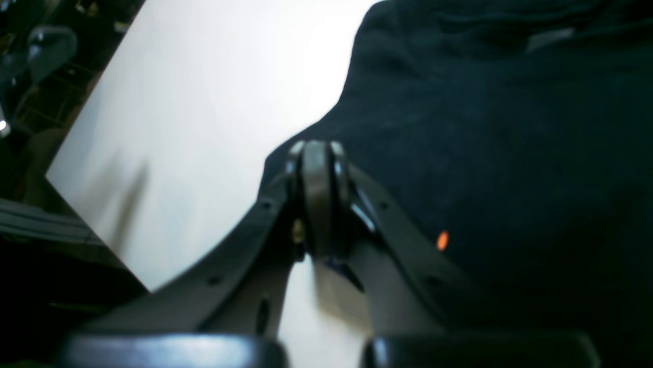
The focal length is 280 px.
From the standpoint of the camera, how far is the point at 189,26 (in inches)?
16.09

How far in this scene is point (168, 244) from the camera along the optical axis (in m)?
0.284

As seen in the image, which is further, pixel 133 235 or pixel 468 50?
pixel 133 235

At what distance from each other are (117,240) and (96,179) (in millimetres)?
123

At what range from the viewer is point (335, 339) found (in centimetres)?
18.9

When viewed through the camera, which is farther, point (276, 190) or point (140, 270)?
point (140, 270)

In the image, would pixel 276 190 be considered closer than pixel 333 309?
Yes

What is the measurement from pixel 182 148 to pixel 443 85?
28.0 cm

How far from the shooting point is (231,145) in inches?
11.44

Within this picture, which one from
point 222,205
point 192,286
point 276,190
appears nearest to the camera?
point 192,286

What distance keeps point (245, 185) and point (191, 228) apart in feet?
0.237

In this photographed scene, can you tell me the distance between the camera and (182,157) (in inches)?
12.54

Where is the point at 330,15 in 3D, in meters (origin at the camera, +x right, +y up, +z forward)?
(0.003, 0.176, 0.291)

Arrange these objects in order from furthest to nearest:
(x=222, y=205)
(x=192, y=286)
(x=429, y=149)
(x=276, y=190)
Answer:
(x=222, y=205)
(x=429, y=149)
(x=276, y=190)
(x=192, y=286)

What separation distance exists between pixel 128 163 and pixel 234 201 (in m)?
0.200

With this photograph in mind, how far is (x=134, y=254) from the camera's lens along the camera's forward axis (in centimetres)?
30.1

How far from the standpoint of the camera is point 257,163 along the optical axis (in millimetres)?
268

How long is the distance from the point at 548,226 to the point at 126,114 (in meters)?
0.498

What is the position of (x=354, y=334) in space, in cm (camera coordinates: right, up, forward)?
(1.8, -9.9, 18.5)

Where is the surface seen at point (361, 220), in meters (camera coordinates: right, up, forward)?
(0.010, -0.011, 0.083)

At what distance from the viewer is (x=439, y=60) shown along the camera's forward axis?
0.202 metres

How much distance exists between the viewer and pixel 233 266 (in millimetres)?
62

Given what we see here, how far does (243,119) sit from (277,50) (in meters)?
0.087
